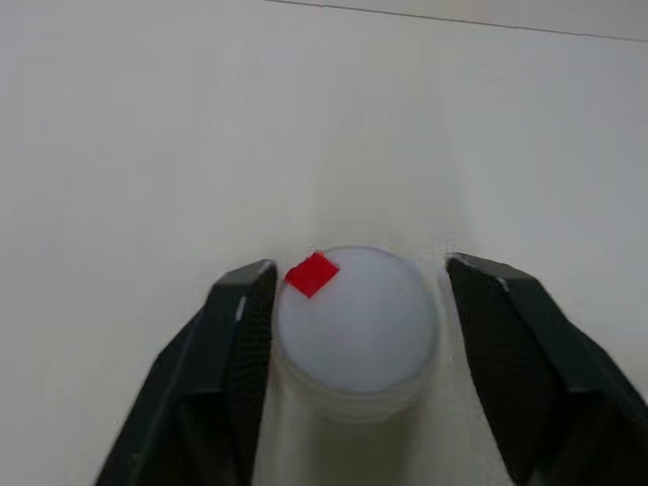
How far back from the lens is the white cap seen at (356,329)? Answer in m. About 0.083 meters
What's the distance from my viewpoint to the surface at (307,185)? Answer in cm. About 13.2 centimeters
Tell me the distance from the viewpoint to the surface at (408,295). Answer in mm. About 89 millimeters
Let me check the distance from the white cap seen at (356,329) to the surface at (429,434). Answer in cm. About 2.8 centimeters
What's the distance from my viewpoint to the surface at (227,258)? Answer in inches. About 4.4 inches
